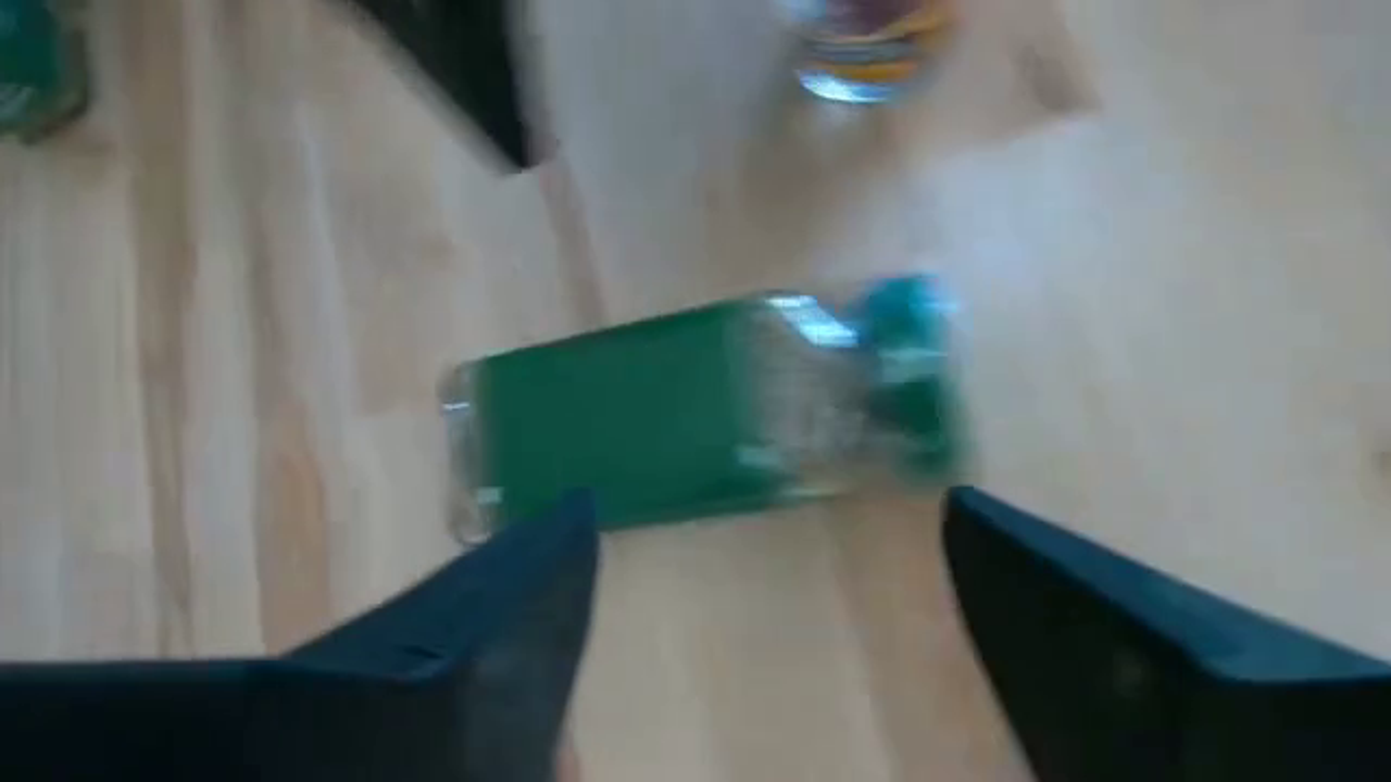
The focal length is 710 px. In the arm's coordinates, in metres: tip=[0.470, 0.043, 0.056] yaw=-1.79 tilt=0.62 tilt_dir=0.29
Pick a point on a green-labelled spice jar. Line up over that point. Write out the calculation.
Green-labelled spice jar: pixel (696, 437)
Where the gripper would land: (838, 515)
Offset right in the picture ≈ -0.023 m
Offset up in the picture ≈ 0.015 m
Picture right, in the arm's axes = (cos(yaw), sin(yaw)) = (cos(-1.79), sin(-1.79)) = (-0.217, -0.976)
Picture up, in the arm's axes = (-sin(yaw), cos(yaw)) = (0.976, -0.217)
Move = offset right × picture right + offset up × picture up = -0.023 × (-0.217, -0.976) + 0.015 × (0.976, -0.217) = (0.020, 0.019) m
Goal = tip + move = (0.470, 0.043) + (0.020, 0.019) = (0.490, 0.062) m
Length of the move = √(0.020² + 0.019²) = 0.028 m
Lined up before the move (within 0.02 m)? 0.028 ≥ 0.02, so no
